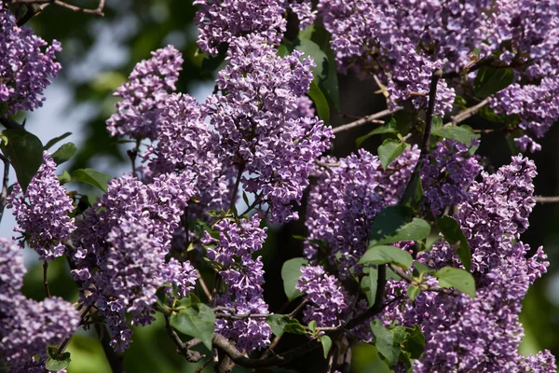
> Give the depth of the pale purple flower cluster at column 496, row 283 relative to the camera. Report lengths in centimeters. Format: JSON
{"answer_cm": 92.4}
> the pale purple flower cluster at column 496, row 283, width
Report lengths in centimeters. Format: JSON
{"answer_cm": 8.8}
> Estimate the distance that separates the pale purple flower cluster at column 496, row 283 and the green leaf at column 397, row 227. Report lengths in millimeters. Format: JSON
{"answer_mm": 89}
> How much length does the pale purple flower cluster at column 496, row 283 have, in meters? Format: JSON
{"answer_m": 0.177}
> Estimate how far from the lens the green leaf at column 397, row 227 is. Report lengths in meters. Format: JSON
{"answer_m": 0.914}
